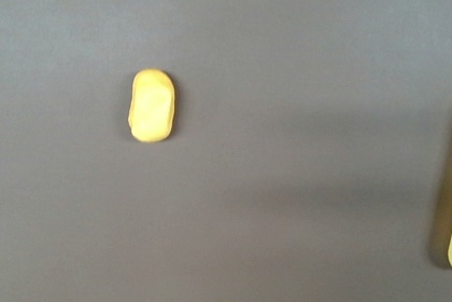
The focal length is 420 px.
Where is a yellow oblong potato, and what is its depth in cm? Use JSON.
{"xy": [151, 113], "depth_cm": 51.7}
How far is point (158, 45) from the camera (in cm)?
54.3
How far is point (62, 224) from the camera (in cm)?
61.5
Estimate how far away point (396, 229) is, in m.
0.587
